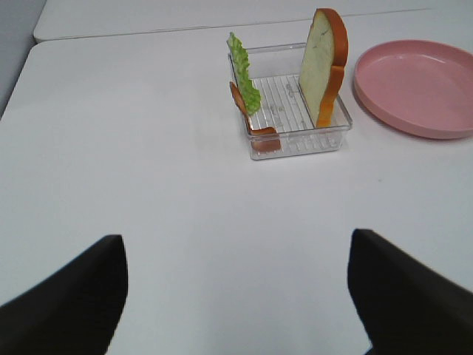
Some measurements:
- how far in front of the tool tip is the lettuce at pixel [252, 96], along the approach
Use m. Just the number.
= 0.410
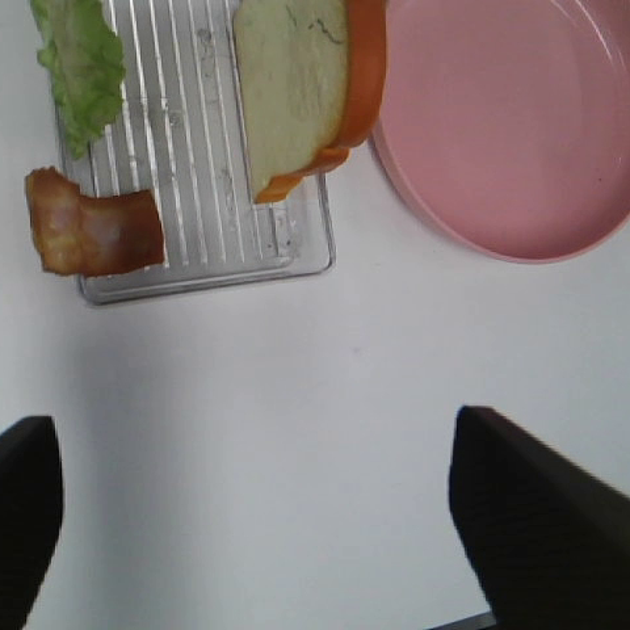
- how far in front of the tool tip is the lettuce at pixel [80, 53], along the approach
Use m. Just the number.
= 0.259
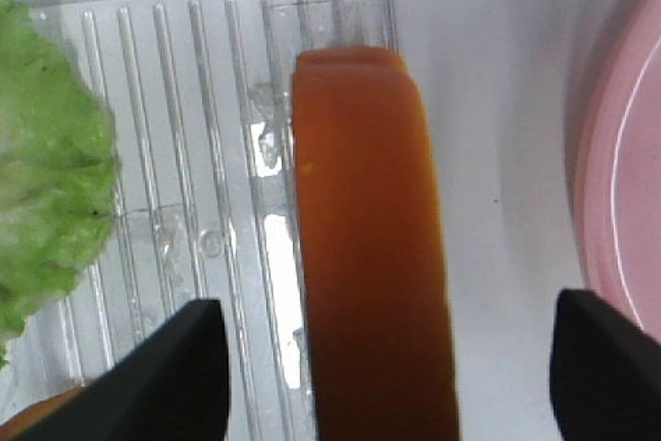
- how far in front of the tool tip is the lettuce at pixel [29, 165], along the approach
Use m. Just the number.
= 0.090
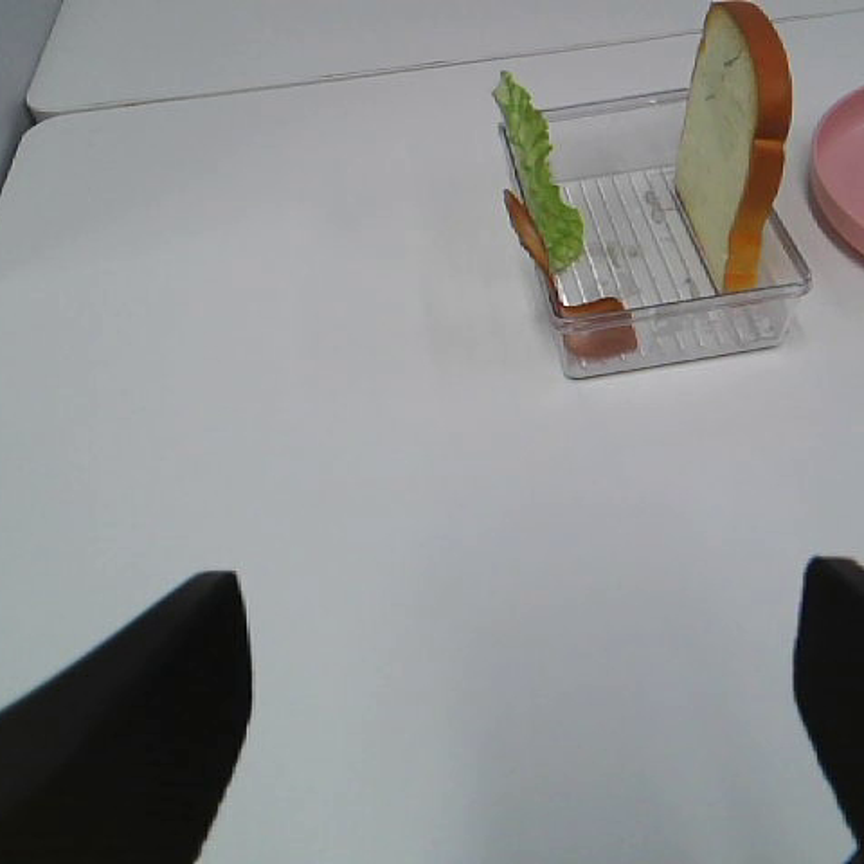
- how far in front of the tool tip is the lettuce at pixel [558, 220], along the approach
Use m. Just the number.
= 0.412
